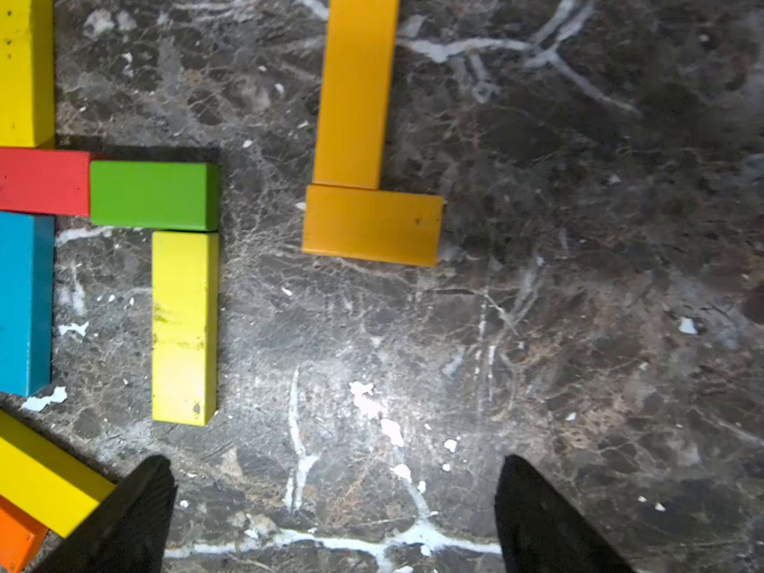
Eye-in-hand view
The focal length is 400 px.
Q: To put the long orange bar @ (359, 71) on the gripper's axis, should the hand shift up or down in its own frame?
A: You'd move up.
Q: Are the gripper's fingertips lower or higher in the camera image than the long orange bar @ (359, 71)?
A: The gripper's fingertips are lower in the camera image.
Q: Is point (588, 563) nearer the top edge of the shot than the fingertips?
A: No.
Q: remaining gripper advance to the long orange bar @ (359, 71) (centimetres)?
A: I'd say 12.2 cm.
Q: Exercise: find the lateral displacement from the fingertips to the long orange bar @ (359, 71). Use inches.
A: My estimate is 0.4 in to the right.
